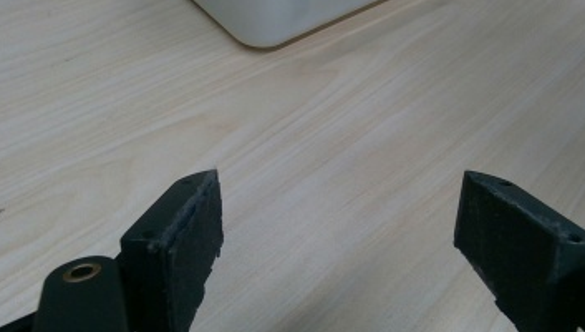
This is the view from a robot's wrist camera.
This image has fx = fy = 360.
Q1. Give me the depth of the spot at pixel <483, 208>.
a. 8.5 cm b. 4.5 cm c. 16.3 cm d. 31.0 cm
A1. a. 8.5 cm

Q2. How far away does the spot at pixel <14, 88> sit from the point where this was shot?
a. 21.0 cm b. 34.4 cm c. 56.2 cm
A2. a. 21.0 cm

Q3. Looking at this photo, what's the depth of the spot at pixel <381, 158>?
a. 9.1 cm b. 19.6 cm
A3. b. 19.6 cm

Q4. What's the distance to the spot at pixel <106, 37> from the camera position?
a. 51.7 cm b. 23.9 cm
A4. b. 23.9 cm

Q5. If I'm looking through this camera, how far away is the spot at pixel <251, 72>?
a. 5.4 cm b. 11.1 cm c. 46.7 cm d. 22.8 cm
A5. d. 22.8 cm

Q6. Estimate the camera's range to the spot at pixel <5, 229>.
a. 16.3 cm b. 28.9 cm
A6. a. 16.3 cm

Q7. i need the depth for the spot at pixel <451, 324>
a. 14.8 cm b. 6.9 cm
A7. a. 14.8 cm

